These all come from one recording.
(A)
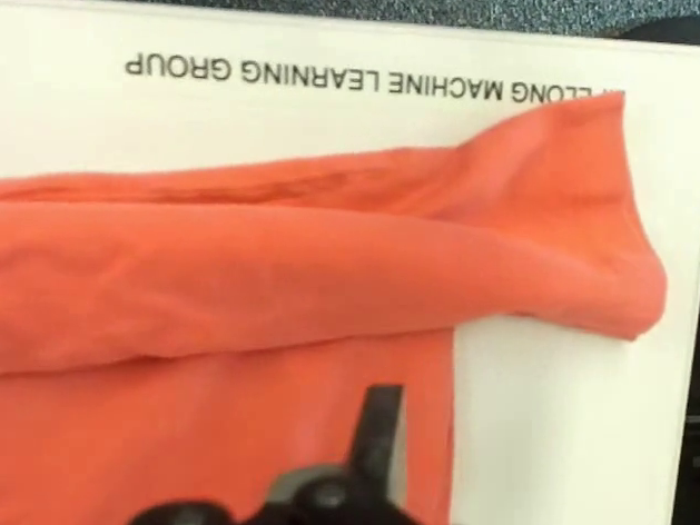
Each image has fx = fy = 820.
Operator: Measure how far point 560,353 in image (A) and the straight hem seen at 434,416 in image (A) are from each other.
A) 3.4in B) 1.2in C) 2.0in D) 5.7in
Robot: C) 2.0in
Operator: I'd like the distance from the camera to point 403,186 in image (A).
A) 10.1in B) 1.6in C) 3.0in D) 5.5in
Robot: A) 10.1in
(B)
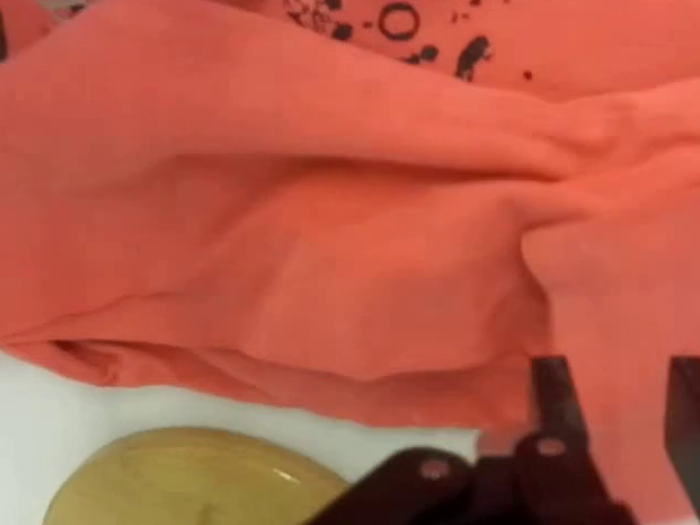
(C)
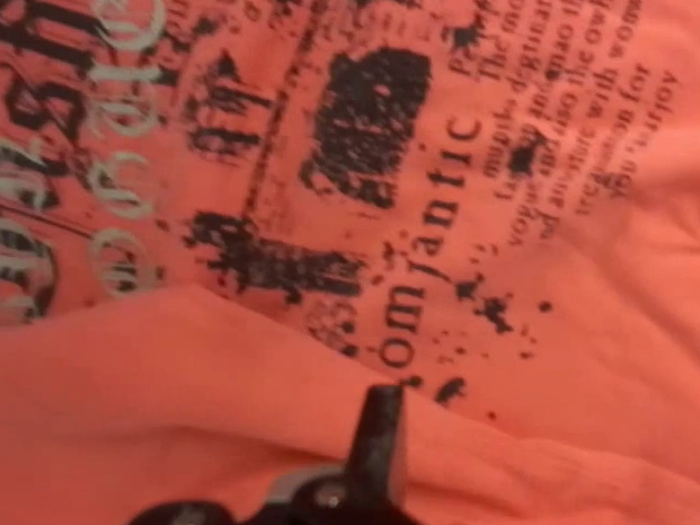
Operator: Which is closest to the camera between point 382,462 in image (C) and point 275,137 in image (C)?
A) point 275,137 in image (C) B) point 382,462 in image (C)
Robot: B) point 382,462 in image (C)
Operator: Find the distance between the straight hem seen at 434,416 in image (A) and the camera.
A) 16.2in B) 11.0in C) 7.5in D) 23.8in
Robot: B) 11.0in
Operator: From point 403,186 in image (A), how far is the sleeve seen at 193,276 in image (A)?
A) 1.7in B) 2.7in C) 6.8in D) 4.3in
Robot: B) 2.7in
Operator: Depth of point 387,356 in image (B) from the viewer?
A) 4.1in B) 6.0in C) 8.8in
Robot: C) 8.8in
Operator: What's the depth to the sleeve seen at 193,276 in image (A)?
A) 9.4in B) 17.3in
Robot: A) 9.4in
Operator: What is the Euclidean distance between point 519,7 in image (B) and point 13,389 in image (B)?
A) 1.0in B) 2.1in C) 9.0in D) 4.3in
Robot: C) 9.0in
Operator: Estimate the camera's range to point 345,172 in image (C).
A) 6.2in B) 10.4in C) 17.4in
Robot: B) 10.4in
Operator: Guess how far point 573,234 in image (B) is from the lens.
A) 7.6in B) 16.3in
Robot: A) 7.6in
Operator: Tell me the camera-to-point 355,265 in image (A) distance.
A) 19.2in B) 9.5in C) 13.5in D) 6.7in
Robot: B) 9.5in
